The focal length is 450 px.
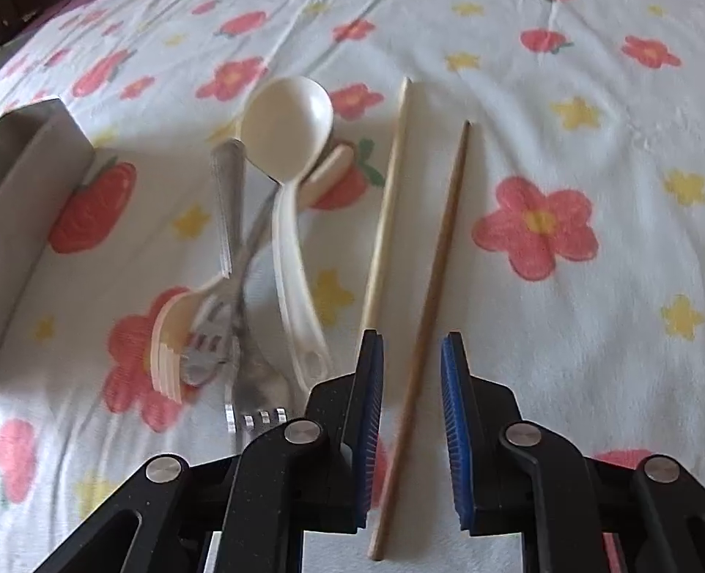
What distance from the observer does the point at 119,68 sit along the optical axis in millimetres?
377

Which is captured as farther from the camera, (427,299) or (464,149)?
(464,149)

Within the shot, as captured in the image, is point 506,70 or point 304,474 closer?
point 304,474

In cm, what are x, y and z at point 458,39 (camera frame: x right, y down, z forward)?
(7.0, -17.0, 27.2)

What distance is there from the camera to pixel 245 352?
0.18 meters

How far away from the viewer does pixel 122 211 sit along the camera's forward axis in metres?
0.25

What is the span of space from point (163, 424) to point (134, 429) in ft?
0.06

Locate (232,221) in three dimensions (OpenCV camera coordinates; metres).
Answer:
(-0.059, -0.030, 0.213)

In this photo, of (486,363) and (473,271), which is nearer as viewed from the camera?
(486,363)

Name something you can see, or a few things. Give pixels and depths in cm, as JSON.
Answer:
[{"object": "pale chopstick", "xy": [387, 203], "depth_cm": 20.5}, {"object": "brown chopstick", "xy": [432, 313], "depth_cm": 17.7}, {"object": "cream fork", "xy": [168, 335], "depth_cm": 17.1}, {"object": "cream ladle", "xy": [286, 123], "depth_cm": 23.0}]

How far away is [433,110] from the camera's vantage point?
237 millimetres

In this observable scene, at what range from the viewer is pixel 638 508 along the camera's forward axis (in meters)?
0.06

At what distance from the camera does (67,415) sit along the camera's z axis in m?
0.19

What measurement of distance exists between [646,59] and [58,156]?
41.2 centimetres

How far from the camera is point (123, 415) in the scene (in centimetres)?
18.3

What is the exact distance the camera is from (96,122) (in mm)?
326

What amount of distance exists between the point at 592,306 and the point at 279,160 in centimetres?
16.5

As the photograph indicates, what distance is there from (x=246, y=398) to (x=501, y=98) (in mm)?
206
